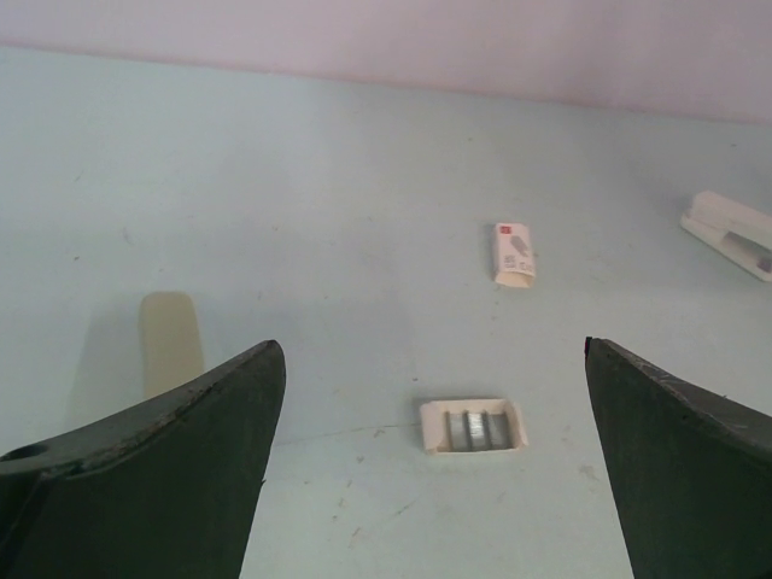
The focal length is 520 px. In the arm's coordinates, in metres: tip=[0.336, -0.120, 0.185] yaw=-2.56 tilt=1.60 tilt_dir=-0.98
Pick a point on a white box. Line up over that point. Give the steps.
White box: pixel (514, 252)
Where the gripper would land: (365, 534)
Error right in the image ≈ 0.097 m
Error up in the image ≈ 0.213 m
Image right, in the arm's axes = (cos(yaw), sin(yaw)) = (cos(-2.56), sin(-2.56)) = (-0.836, -0.549)
Image up, in the arm's axes = (-sin(yaw), cos(yaw)) = (0.549, -0.836)
Move = error right * image right + error up * image up = 0.097 * (-0.836, -0.549) + 0.213 * (0.549, -0.836) = (0.036, -0.231) m
New position = tip + move = (0.336, -0.120) + (0.036, -0.231) = (0.372, -0.351) m
Length of the move = sqrt(0.036^2 + (-0.231)^2) = 0.234 m
Lined up to begin with (within 0.02 m)? 0.234 >= 0.02, so no
